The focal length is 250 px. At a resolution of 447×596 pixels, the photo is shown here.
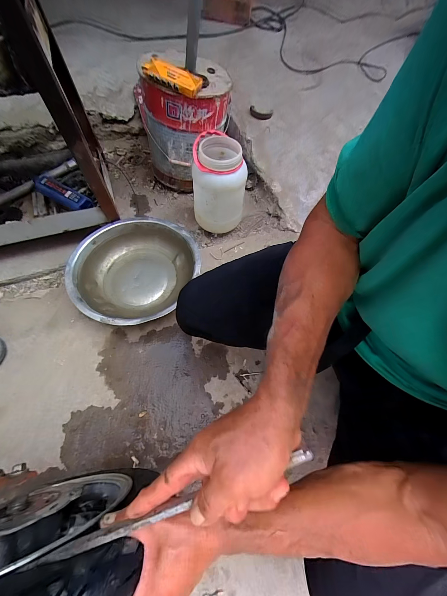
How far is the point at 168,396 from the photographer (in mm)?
652

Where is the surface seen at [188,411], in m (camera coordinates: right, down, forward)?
(-0.091, 0.292, 0.636)

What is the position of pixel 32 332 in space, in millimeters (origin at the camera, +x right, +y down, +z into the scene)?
(-561, 101, 725)

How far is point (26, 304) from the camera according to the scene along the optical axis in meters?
0.76

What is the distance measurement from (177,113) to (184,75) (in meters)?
0.09

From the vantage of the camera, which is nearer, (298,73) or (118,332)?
(118,332)

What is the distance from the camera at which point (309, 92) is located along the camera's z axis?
1167mm

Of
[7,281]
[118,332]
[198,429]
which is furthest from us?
[7,281]

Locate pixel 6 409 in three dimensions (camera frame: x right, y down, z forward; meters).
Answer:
(-0.548, 0.282, 0.624)

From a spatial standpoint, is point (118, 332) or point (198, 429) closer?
point (198, 429)

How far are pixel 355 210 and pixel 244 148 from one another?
94.5 centimetres

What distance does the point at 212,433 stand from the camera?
211mm

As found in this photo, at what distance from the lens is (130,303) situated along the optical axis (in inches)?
29.23

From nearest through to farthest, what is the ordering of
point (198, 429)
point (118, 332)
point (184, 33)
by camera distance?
point (198, 429) < point (118, 332) < point (184, 33)

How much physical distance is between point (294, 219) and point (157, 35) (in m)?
1.17

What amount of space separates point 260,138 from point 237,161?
447mm

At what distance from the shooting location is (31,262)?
2.684ft

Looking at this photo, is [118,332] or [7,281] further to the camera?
[7,281]

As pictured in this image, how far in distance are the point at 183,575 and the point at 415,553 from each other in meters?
0.23

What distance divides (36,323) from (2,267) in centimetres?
25.6

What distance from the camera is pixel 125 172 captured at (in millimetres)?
1035

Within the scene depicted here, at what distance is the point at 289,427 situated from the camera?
20.2 cm

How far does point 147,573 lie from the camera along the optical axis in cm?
23.3
